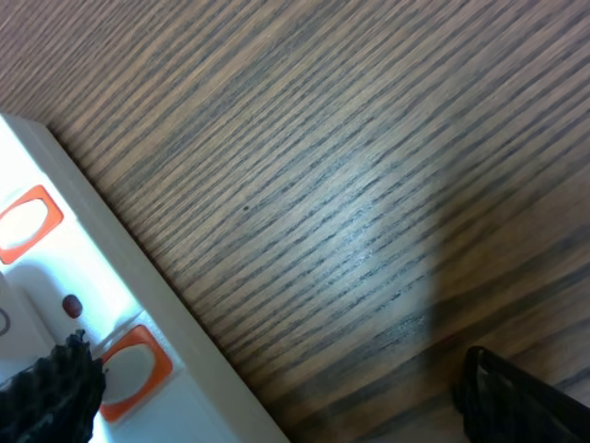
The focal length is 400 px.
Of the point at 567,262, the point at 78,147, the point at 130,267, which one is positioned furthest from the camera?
the point at 78,147

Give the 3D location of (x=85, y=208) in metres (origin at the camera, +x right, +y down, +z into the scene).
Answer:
(-0.064, -0.004, 0.120)

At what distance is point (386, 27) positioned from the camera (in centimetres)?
10.8

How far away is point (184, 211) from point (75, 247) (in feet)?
0.107

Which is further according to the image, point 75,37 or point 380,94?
point 75,37

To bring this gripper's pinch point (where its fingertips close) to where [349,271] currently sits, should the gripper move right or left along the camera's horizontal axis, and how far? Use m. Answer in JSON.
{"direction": "right", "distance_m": 0.017}

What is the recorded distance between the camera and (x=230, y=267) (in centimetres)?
12.0

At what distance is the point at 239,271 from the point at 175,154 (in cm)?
4.3

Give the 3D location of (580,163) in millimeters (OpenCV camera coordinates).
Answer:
(66, -14, 94)

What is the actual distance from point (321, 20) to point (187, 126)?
51mm

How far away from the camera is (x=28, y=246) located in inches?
4.45

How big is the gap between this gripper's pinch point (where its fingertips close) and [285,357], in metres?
0.020

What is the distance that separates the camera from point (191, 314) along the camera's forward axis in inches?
4.81

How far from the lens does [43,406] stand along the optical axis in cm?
7.1

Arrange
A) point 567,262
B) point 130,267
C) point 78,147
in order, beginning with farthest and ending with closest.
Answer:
point 78,147, point 130,267, point 567,262

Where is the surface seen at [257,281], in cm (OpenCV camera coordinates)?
(-1.1, 1.7, 11.7)

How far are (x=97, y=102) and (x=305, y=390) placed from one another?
0.382ft

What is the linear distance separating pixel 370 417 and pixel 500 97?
0.089 metres

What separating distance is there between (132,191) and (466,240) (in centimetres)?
10.3

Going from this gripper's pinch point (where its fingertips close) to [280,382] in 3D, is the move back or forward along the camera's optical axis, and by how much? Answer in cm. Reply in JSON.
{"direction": "forward", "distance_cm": 1.9}

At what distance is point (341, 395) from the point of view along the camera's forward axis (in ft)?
0.358

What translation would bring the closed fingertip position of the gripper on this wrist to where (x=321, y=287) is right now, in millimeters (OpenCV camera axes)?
(10, -16, 16)

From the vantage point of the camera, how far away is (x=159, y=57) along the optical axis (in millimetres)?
129

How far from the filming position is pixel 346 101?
0.363ft

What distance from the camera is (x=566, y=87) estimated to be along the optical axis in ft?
0.311

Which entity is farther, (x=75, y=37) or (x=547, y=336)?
(x=75, y=37)
